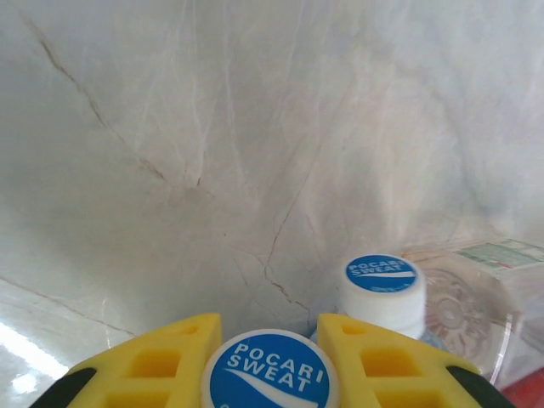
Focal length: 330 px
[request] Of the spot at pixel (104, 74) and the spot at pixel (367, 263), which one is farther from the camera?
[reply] spot at pixel (367, 263)
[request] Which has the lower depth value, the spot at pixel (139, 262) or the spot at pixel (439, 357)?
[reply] spot at pixel (439, 357)
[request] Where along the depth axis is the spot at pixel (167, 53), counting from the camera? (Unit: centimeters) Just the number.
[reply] 9.4
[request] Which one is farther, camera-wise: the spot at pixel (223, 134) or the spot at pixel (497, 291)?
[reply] spot at pixel (497, 291)
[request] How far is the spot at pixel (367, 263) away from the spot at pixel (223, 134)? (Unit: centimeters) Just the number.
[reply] 6.9
